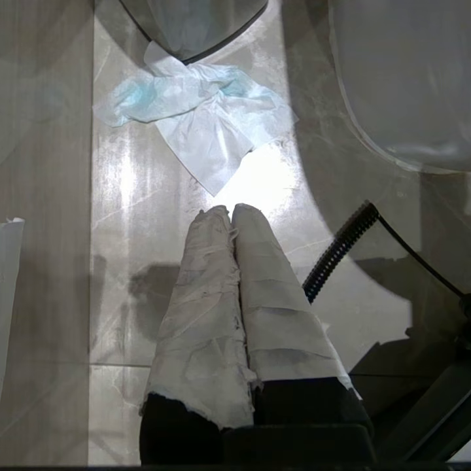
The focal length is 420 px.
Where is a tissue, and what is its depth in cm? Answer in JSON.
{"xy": [218, 115], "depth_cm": 59.1}
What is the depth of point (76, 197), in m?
0.546
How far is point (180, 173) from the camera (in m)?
0.601
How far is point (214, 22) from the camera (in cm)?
50.4
